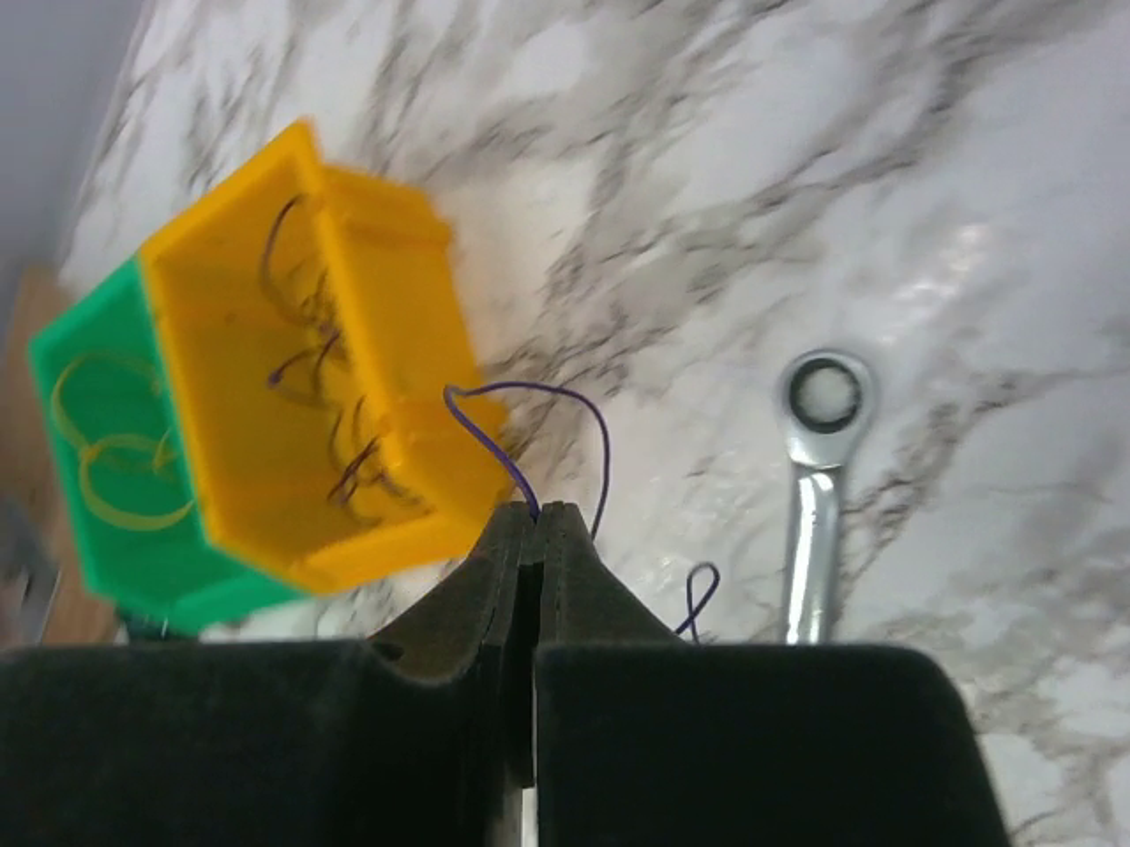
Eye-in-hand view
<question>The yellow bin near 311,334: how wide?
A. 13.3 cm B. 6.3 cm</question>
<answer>A.</answer>
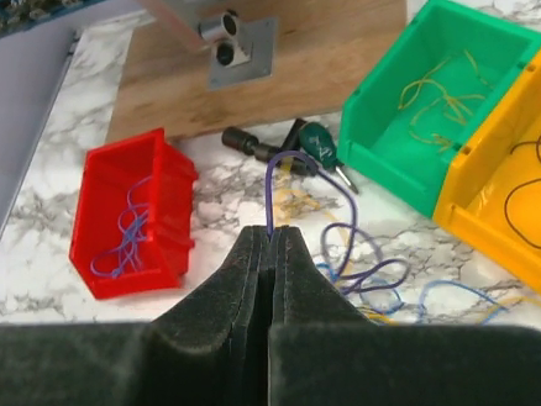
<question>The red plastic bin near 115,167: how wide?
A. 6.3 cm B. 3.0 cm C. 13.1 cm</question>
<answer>C.</answer>
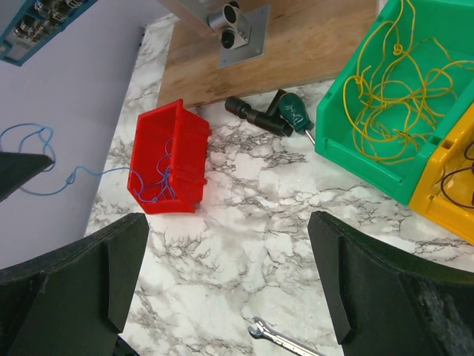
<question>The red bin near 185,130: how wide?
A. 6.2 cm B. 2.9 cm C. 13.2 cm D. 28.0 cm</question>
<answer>C.</answer>
